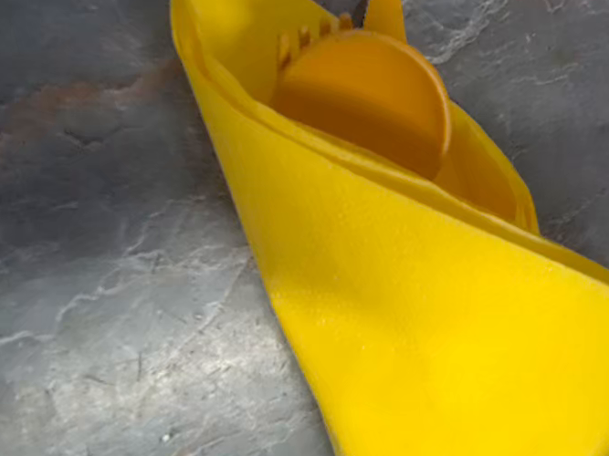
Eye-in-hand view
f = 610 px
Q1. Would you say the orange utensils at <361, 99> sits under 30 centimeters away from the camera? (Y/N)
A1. Y

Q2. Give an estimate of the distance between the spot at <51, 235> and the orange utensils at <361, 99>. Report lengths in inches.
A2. About 2.9 inches.

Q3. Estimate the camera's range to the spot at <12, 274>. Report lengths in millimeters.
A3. That's 145 millimeters.

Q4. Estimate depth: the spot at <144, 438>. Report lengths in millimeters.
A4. It's roughly 164 millimeters from the lens.

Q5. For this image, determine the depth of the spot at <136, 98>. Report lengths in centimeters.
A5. The depth is 14.3 centimeters.

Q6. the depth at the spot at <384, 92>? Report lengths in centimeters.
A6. The spot at <384, 92> sits about 13.8 centimeters away.

